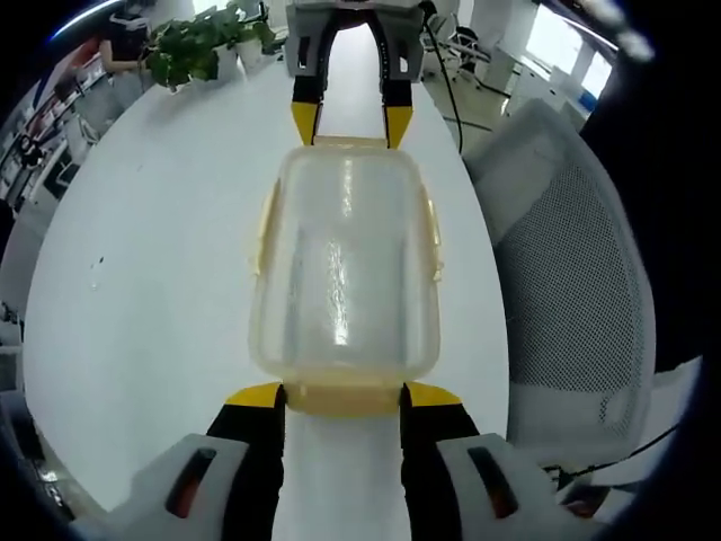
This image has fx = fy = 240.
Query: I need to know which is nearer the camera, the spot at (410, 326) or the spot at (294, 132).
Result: The spot at (410, 326).
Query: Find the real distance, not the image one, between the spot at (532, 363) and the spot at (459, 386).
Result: 4.1 inches.
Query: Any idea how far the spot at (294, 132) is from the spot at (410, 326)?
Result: 13.1 inches.
